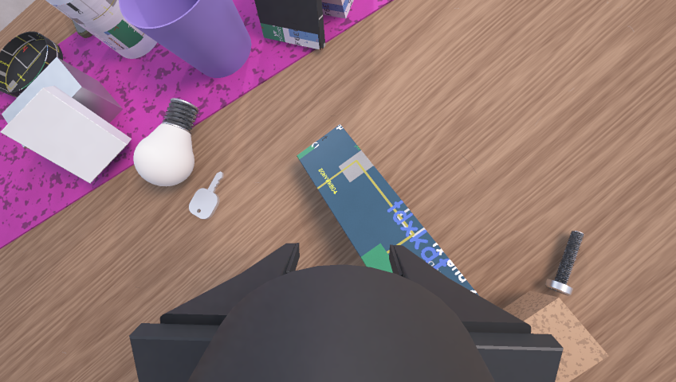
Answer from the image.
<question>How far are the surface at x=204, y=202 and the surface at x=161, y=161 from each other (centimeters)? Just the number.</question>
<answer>5.2</answer>
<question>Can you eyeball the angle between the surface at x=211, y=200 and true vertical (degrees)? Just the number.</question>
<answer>90</answer>
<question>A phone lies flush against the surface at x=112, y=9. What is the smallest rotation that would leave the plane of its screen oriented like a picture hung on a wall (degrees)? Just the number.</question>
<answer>0</answer>
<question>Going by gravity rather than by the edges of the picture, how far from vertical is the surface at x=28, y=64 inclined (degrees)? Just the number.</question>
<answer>90</answer>
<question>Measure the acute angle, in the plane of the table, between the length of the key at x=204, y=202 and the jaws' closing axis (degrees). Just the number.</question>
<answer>64</answer>
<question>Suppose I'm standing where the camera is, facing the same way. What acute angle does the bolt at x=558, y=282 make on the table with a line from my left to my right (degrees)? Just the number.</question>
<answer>65</answer>
